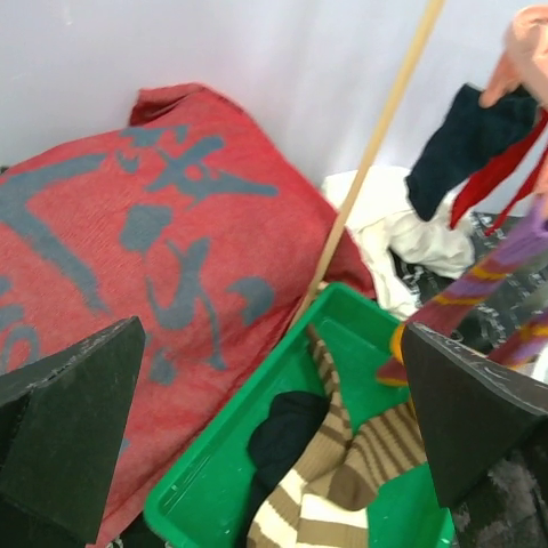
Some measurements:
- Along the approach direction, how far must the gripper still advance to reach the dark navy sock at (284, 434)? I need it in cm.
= 10.4
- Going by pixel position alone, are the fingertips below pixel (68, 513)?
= no
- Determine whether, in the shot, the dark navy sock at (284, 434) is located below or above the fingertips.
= below
